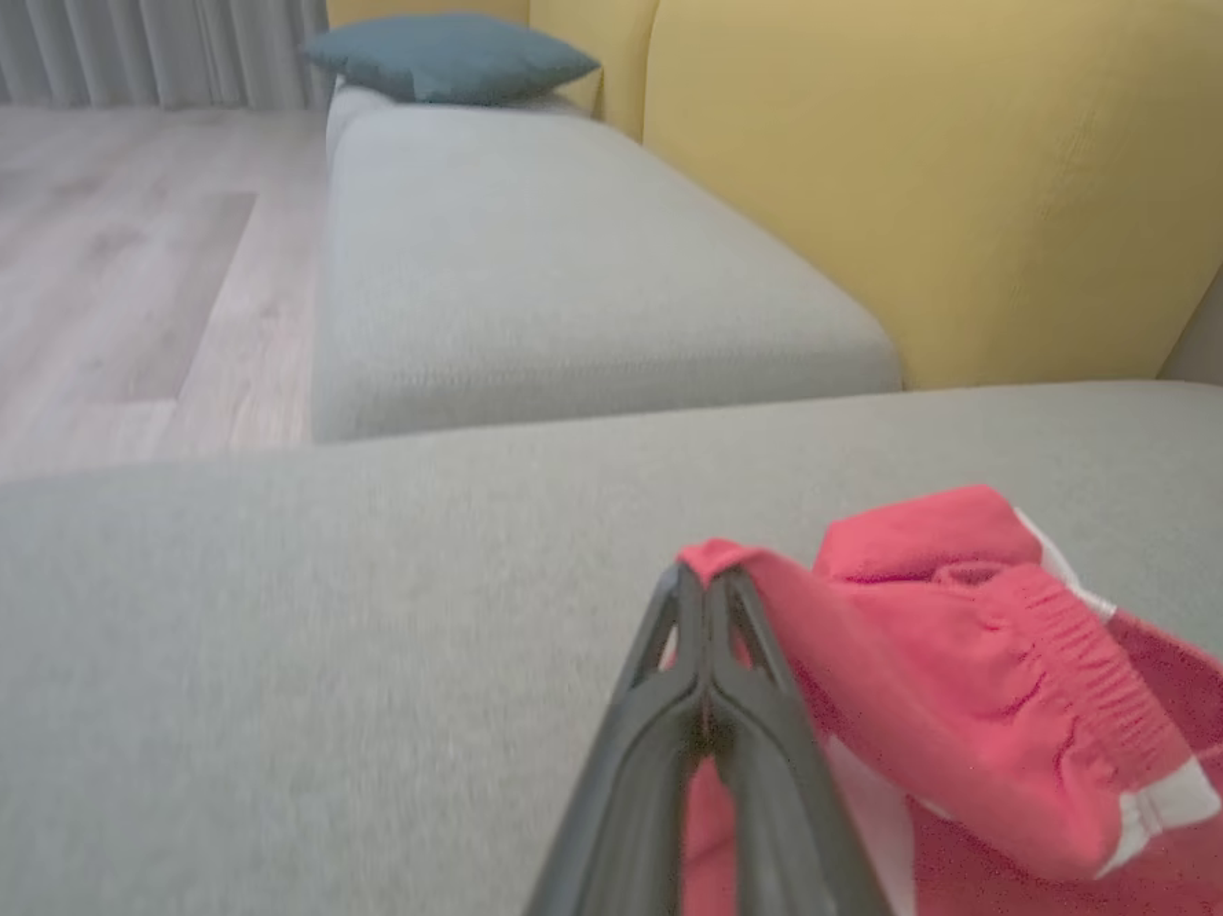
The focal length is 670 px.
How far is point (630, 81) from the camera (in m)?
1.445
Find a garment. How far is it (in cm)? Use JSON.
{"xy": [1058, 754], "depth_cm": 14.6}
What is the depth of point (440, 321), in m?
0.560
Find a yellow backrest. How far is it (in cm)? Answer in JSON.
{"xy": [1003, 153], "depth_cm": 61.0}
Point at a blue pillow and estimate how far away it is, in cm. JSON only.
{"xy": [471, 59], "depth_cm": 135.2}
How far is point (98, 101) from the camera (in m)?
2.553
